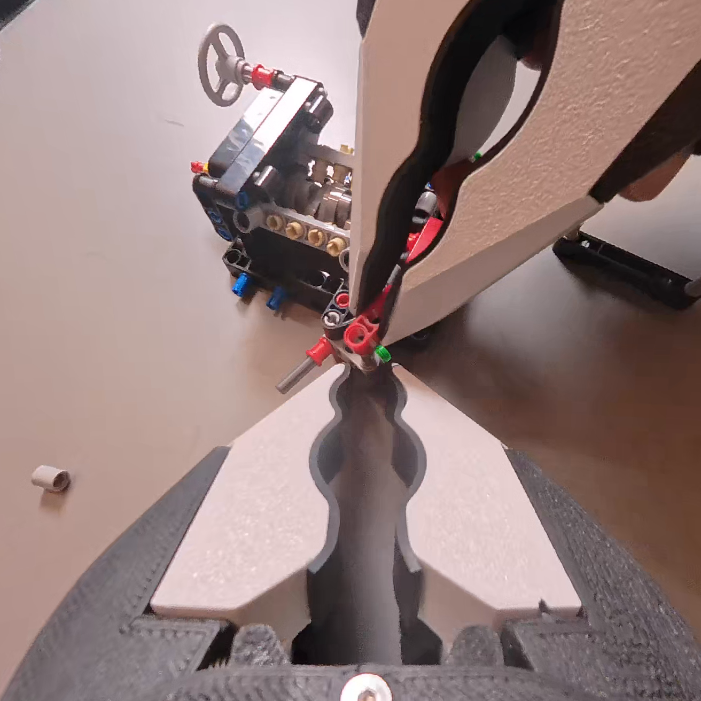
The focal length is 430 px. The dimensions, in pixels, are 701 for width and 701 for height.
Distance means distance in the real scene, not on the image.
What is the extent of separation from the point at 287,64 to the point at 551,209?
19.9cm

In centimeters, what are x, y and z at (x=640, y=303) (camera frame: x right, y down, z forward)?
(11.3, -1.6, 16.5)

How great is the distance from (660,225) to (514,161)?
0.431 ft

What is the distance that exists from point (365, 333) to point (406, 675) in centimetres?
9.4

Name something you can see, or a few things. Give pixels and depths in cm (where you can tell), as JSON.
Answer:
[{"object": "lego model", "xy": [279, 195]}, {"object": "desk", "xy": [23, 283], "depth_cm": 19.1}]

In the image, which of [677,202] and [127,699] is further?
[677,202]

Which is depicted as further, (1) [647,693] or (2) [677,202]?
(2) [677,202]

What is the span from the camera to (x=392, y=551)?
132 millimetres

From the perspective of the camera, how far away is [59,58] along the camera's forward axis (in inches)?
9.87

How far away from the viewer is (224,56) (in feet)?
0.537

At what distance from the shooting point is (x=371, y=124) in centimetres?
10.7

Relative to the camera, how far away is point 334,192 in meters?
0.156

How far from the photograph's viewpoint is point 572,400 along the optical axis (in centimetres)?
15.0

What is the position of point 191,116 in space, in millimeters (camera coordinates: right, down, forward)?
(-74, -108, 227)

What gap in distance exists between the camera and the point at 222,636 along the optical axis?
5.7 cm

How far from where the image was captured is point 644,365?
15.4 centimetres

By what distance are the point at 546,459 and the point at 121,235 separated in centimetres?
19.5
